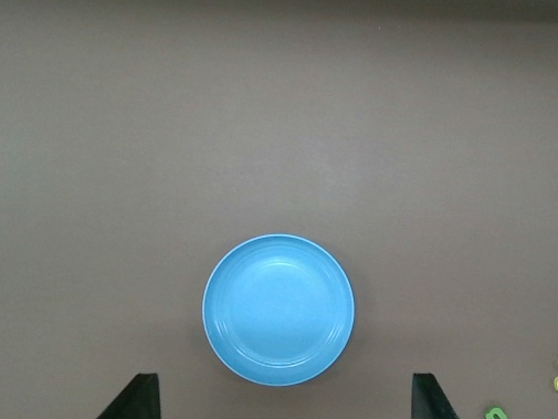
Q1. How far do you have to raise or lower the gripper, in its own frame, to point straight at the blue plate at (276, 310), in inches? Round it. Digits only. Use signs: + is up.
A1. -4

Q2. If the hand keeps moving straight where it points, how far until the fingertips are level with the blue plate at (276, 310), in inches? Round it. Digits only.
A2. 16

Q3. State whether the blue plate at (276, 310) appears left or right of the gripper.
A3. left

